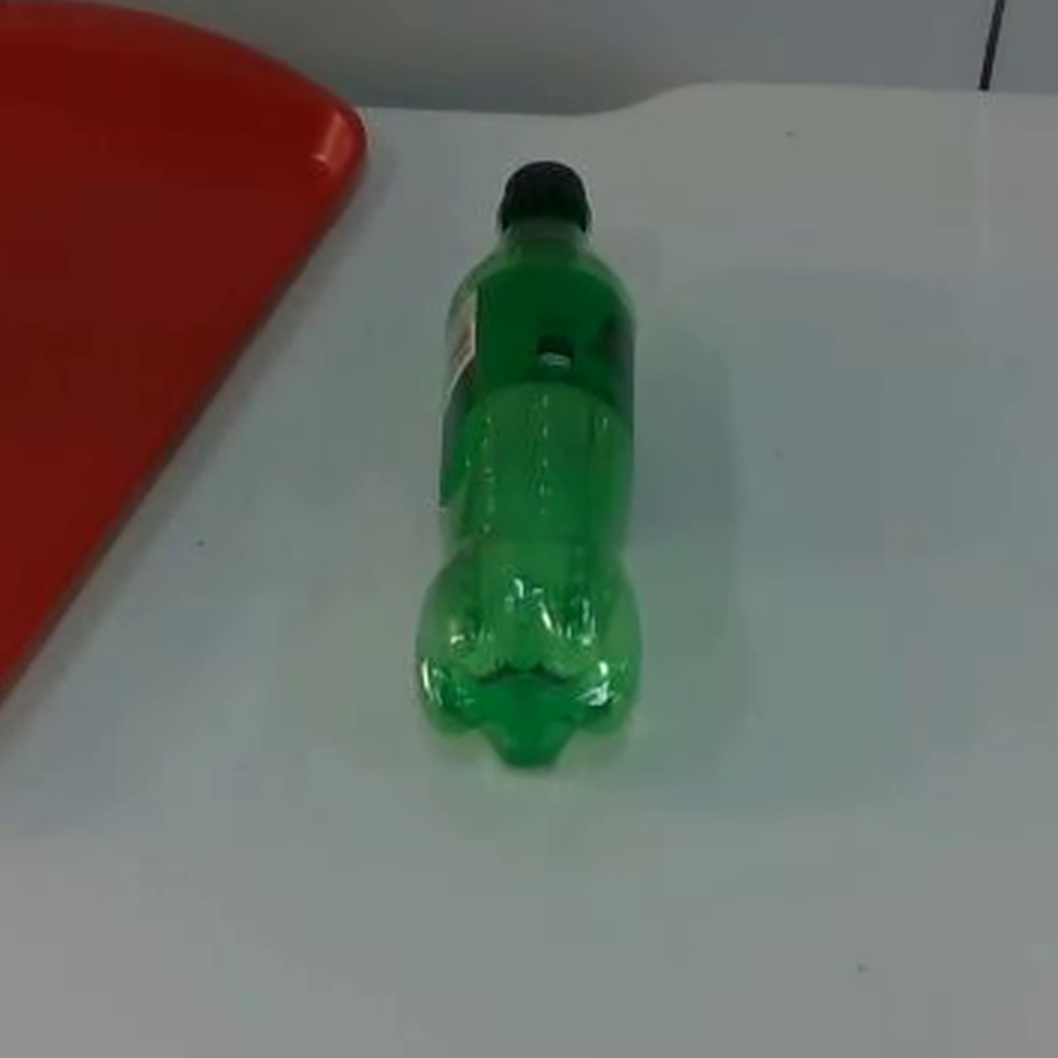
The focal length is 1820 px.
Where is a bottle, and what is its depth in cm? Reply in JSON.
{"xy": [527, 632], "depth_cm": 47.5}
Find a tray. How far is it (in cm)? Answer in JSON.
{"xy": [37, 213], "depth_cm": 68.9}
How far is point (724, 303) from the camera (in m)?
0.64
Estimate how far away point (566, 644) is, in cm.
47.6
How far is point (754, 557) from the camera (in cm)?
55.7
